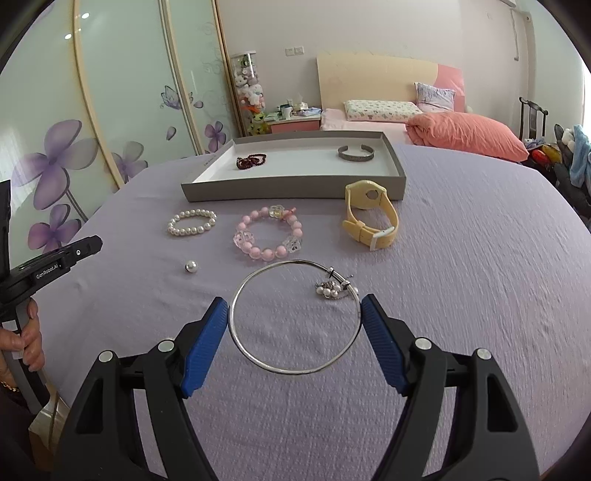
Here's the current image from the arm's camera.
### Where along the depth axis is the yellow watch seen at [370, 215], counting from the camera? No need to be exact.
257 mm

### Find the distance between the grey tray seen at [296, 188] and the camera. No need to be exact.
286 mm

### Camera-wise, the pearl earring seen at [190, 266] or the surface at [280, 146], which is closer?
the pearl earring seen at [190, 266]

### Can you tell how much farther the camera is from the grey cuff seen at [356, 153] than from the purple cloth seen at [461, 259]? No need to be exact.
201 mm

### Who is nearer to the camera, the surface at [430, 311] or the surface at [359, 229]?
the surface at [430, 311]

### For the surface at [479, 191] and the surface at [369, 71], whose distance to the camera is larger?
the surface at [369, 71]

